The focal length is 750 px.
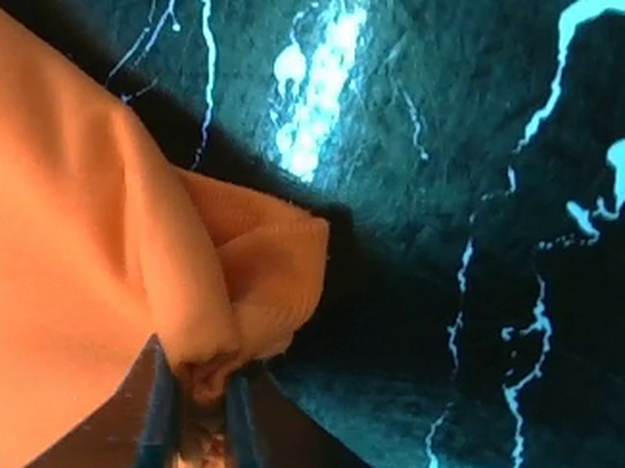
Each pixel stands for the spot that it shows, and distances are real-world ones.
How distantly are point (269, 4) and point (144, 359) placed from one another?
0.210 feet

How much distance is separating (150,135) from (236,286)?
1.33 inches

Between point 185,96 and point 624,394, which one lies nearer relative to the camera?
point 624,394

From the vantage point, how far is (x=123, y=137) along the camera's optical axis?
0.140 metres

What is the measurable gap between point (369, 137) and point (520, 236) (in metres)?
0.029

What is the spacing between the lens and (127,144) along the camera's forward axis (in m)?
0.139

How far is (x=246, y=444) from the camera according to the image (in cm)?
9.7

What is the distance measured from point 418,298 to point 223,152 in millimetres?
45

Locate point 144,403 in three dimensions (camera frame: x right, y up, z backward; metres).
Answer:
(-0.024, -0.024, -0.104)

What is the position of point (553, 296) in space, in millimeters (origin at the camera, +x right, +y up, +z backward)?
(37, -10, -122)

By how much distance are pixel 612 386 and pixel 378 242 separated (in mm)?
42

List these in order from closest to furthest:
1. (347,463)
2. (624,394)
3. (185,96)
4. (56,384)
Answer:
(347,463) → (624,394) → (185,96) → (56,384)

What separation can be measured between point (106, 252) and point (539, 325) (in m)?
0.079

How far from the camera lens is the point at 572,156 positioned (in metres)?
0.115

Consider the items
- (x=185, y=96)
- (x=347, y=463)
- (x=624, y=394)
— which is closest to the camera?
(x=347, y=463)

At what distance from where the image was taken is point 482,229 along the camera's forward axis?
12.4 cm

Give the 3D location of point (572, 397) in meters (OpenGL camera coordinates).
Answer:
(0.041, -0.026, -0.125)

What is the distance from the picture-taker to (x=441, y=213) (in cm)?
12.6

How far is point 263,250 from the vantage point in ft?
0.440

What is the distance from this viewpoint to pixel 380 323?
0.448 feet

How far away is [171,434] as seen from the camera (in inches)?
4.46

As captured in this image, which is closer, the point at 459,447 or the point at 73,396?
the point at 459,447
